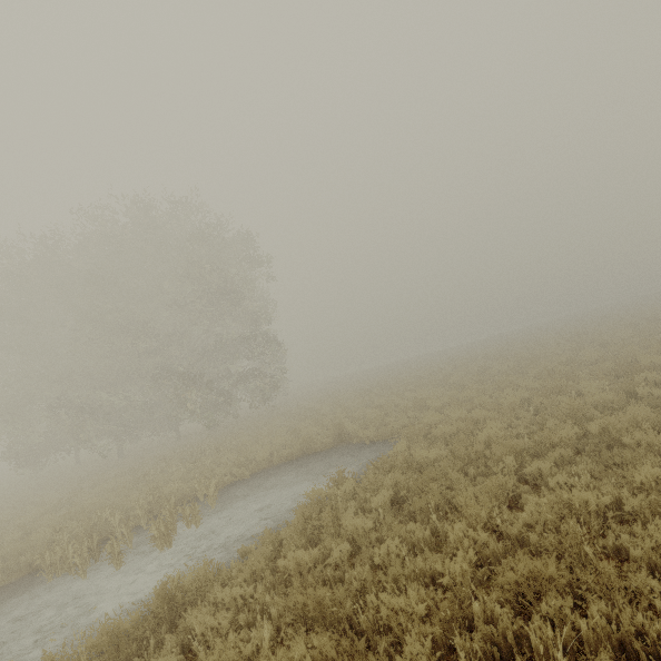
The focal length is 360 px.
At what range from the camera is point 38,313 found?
76.8 feet

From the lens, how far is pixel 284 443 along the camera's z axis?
51.0 feet

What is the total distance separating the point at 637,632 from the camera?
10.4ft

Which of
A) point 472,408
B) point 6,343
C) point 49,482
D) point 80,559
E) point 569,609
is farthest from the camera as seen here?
point 6,343

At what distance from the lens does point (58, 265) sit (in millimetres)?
23126

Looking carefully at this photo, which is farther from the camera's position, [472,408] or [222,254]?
[222,254]

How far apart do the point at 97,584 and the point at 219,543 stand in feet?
8.70

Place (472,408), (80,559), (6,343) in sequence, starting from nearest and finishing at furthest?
1. (80,559)
2. (472,408)
3. (6,343)

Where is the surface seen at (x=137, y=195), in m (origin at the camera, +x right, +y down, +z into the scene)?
(-12.52, -8.72, 23.34)

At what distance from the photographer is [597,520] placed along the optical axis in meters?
4.85

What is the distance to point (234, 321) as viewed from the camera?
25.9 m

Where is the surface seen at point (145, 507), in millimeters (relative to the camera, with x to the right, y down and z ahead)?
(-5880, 5665, 11217)

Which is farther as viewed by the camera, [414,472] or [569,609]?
[414,472]

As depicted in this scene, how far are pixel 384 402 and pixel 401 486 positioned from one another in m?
11.0

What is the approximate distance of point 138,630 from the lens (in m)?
5.22

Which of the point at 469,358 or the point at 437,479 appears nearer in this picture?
the point at 437,479

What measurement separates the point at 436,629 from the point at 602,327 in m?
29.6

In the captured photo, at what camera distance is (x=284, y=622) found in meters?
4.42

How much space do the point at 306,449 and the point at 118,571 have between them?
7.04m

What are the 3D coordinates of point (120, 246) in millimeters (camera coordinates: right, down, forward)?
(-13803, -5475, 23625)

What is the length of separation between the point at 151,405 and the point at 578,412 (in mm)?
24558

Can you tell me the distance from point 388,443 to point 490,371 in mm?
9108

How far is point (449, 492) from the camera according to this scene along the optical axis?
21.1ft
